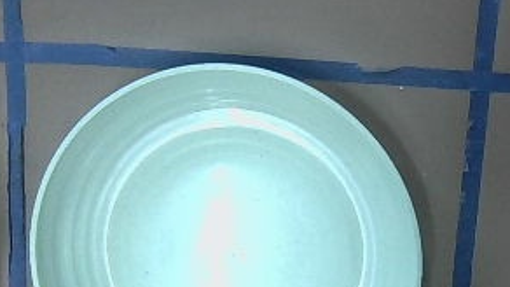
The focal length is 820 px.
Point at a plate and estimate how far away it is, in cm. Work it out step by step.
Location: (226, 252)
Endpoints: (28, 255), (421, 255)
Apparent span = 421 - 28 = 393 px
Real span ~ 19.9 cm
Distance from the camera = focal length * real span / apparent span = 820 * 19.9 / 393 = 41.5 cm
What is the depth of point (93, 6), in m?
0.413
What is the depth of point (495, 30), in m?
0.409
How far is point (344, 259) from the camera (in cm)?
42.7
